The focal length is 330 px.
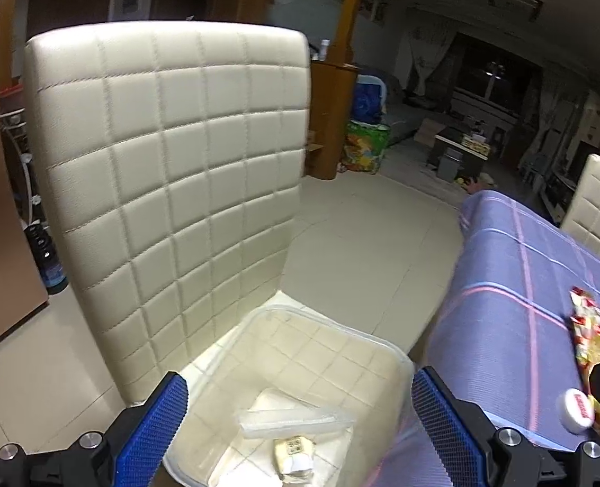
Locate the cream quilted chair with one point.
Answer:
(172, 178)

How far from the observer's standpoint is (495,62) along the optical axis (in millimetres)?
4342

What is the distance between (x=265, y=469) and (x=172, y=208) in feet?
1.183

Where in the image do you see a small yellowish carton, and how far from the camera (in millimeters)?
(295, 456), 363 millimeters

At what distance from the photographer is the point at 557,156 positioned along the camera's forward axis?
377.2 centimetres

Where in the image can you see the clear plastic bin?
(356,342)

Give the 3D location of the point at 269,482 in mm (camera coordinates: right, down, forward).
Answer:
(-42, 316, 346)

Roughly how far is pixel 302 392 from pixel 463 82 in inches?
242.78

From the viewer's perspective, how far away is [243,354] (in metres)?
0.405

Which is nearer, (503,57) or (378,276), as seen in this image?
(378,276)

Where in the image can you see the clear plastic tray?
[295, 420]

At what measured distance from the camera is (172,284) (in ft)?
1.292

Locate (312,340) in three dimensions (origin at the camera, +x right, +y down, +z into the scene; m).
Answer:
(0.018, 0.135, 0.439)

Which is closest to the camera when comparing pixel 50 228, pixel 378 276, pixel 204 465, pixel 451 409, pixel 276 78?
pixel 451 409

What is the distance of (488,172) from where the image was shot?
3824 mm

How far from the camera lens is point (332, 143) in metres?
2.295

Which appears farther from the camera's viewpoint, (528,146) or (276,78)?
(528,146)

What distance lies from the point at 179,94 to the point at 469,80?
6174 mm

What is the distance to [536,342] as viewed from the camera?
239mm

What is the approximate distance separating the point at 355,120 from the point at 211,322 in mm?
2454

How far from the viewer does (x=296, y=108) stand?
1.505 ft
